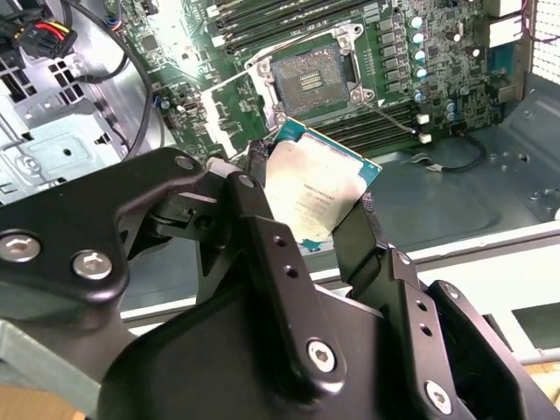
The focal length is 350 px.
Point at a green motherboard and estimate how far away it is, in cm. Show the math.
Pixel: (236, 66)
Opposite edges: (152, 80), (491, 80)
Span in pixels = 491 - 152 = 339 px
Real span ≈ 29.9 cm
Distance = focal length · real span / span in pixels = 350 · 29.9 / 339 = 30.9 cm
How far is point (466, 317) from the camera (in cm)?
10.3
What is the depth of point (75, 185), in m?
0.079
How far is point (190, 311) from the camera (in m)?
0.070
